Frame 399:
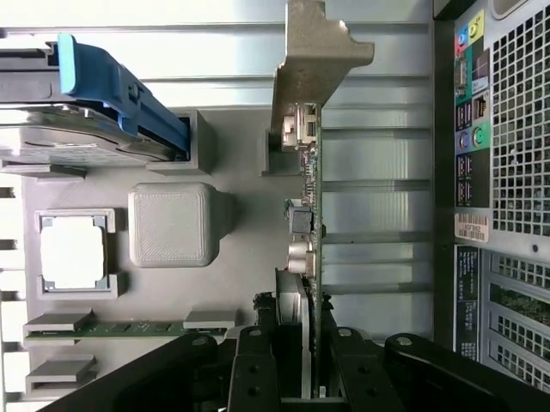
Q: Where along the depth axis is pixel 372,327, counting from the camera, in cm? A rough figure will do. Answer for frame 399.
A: Pixel 372,327 sits about 26cm away.
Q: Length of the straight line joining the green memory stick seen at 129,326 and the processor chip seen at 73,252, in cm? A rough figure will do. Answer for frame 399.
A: I'd say 7cm.
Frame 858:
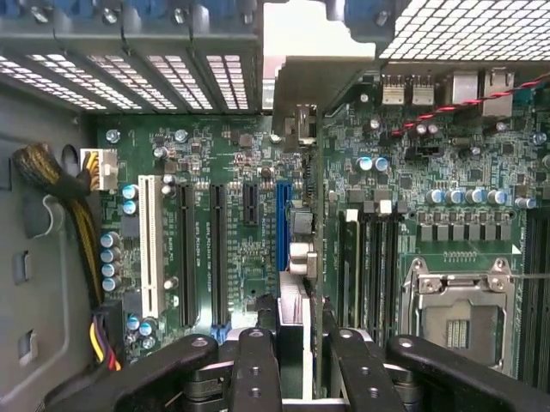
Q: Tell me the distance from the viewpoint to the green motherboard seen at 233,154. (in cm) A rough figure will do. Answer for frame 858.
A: It's 21cm away.
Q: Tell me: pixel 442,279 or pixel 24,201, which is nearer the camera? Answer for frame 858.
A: Pixel 24,201 is nearer the lens.
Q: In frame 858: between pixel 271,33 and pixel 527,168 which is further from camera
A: That's pixel 527,168.
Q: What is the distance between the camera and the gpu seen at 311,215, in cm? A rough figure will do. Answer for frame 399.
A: Close to 13cm.
